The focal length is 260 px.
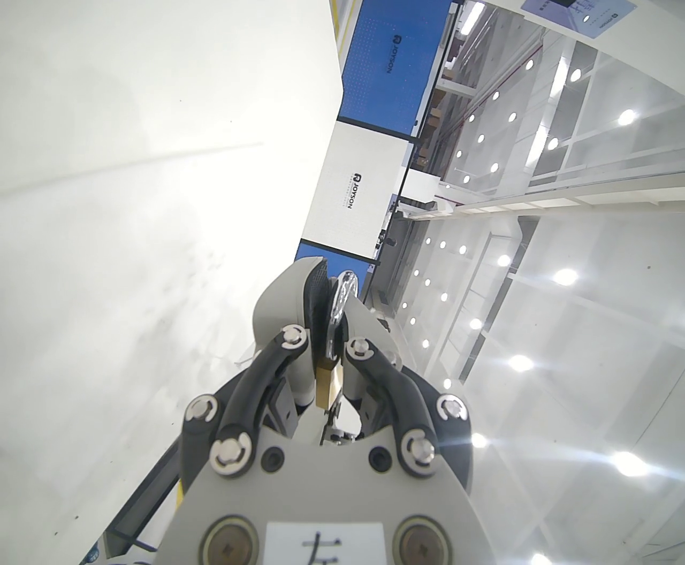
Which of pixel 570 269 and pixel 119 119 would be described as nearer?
pixel 119 119

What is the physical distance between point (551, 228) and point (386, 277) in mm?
6616

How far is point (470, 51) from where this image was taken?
10.177 metres

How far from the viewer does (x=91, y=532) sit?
19.8 cm

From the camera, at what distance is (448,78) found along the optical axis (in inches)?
434.86

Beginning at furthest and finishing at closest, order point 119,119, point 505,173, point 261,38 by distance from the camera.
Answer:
1. point 505,173
2. point 261,38
3. point 119,119

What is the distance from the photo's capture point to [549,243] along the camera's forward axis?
7962 millimetres

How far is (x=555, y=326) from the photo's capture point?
7.025 meters

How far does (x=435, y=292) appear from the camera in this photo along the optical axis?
11.243m

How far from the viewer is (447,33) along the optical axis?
2.520 m

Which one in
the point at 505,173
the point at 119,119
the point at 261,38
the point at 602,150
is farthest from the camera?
the point at 505,173

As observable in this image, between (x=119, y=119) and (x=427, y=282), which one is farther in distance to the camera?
(x=427, y=282)

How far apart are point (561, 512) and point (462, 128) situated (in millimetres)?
13565

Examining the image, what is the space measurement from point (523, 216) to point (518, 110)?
3.955 m

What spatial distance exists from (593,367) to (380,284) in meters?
8.257

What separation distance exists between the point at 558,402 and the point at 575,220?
5.318 meters

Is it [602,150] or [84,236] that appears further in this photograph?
[602,150]

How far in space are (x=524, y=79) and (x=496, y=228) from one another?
5.638m

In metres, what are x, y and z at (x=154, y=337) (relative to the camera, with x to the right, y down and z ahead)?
(-0.147, 0.045, 0.205)

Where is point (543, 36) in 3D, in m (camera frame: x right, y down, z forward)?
(7.380, -8.615, 7.819)

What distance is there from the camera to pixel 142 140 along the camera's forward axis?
0.440 ft

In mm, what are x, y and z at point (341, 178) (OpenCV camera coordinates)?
(108, -1250, 3064)

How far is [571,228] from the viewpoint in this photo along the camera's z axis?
7.368 meters
